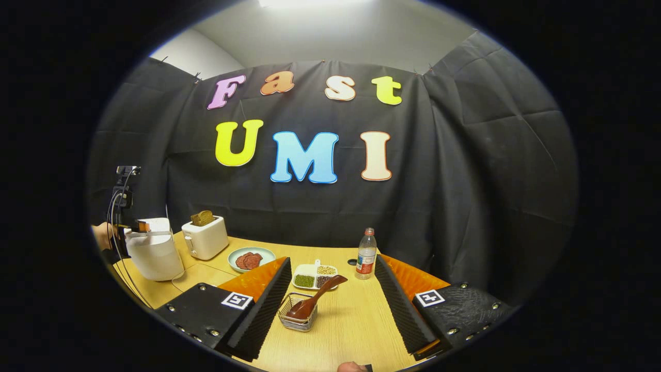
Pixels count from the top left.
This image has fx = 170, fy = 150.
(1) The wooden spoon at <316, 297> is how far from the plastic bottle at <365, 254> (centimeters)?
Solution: approx. 25.1cm
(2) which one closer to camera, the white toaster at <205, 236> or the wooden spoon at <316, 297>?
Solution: the wooden spoon
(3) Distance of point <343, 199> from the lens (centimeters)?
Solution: approx. 88.8cm
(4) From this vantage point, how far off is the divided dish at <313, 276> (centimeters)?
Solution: approx. 49.3cm
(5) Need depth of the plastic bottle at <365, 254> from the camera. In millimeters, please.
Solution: approx. 487mm
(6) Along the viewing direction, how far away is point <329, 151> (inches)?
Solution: approx. 35.2in
